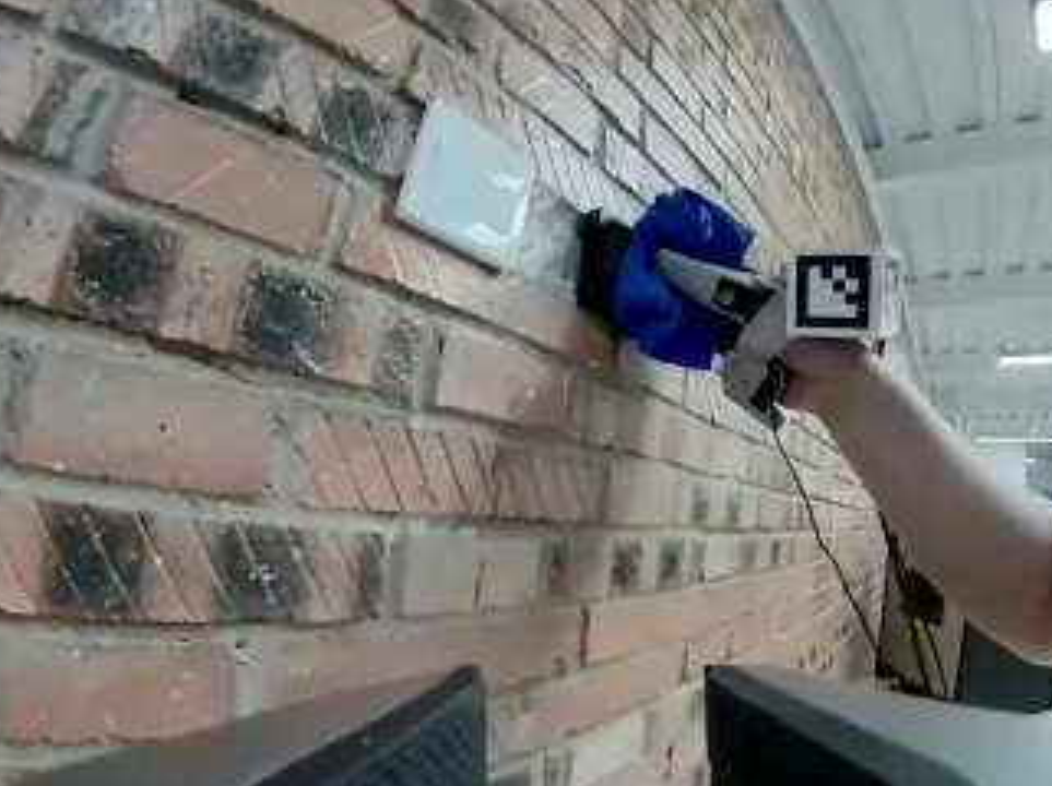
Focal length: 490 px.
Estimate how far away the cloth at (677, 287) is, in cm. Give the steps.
True size: about 13.9 cm
Opposite edges: (654, 358), (707, 200)
Size in pixels = sqrt((707 - 654)^2 + (358 - 200)^2) = 167 px
Depth = focal length * true size / size in pixels = 490 * 13.9 / 167 = 40.8 cm
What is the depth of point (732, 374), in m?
0.389
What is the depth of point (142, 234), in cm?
16.5
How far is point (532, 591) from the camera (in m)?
0.343
